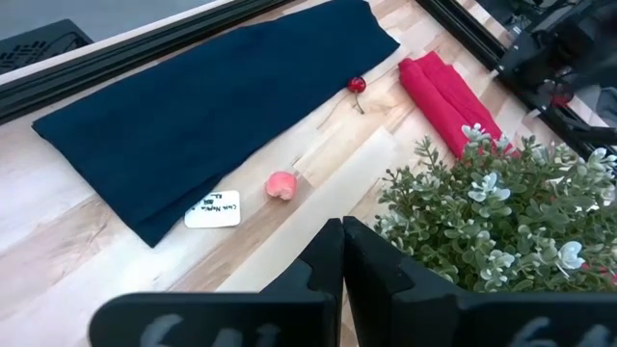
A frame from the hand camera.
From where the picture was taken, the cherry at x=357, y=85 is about 17 inches away.
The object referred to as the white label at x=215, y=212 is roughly 2 inches long.
